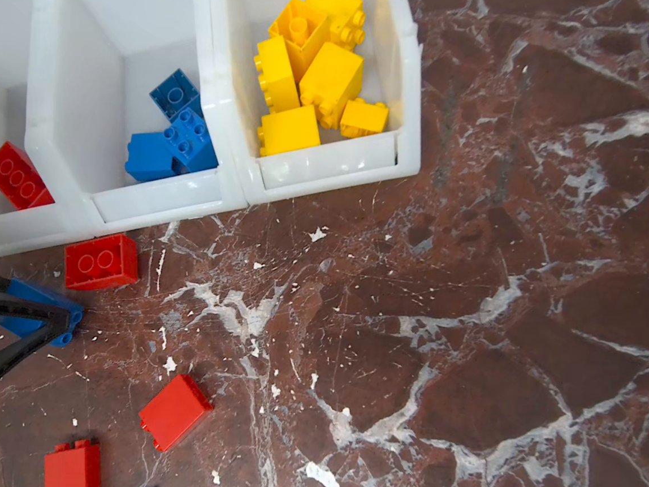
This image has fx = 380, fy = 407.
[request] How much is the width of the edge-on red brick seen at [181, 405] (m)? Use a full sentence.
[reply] The edge-on red brick seen at [181, 405] has a width of 0.042 meters.
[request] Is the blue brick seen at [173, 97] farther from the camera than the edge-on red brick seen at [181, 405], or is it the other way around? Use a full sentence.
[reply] Of the blue brick seen at [173, 97] and the edge-on red brick seen at [181, 405], the one with the larger depth is the blue brick.
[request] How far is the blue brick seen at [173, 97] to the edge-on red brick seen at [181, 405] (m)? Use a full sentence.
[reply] Taking depth into account, the blue brick seen at [173, 97] and the edge-on red brick seen at [181, 405] are 0.224 meters apart.
